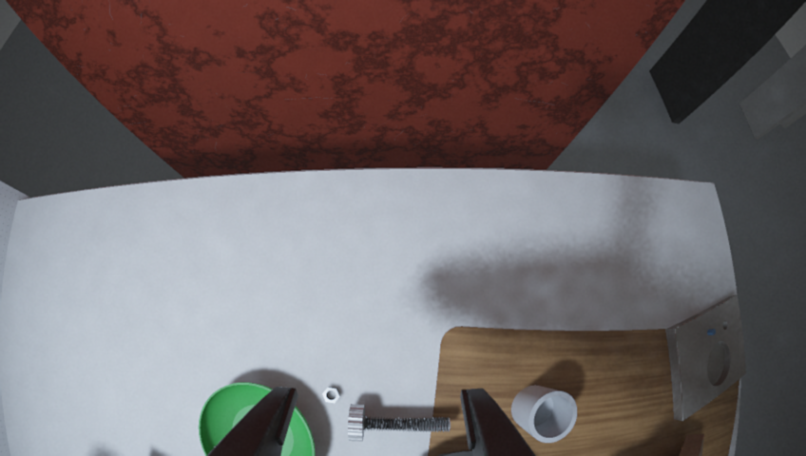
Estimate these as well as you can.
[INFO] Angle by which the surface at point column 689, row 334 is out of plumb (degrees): 90 deg
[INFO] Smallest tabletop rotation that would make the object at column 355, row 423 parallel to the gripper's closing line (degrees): 3 deg
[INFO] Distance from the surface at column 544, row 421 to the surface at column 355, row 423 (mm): 124 millimetres
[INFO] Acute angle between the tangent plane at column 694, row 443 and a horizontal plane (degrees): 90 deg
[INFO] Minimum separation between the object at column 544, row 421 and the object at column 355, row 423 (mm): 44 millimetres
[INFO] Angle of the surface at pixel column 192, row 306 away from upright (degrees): 90 deg
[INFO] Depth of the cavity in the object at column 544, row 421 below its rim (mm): 26 millimetres
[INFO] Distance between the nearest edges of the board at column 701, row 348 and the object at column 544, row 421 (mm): 119 millimetres
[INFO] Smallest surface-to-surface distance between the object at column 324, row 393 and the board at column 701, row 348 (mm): 260 millimetres
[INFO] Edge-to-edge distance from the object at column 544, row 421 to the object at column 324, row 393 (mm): 113 millimetres
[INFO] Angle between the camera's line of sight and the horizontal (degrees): 73 deg
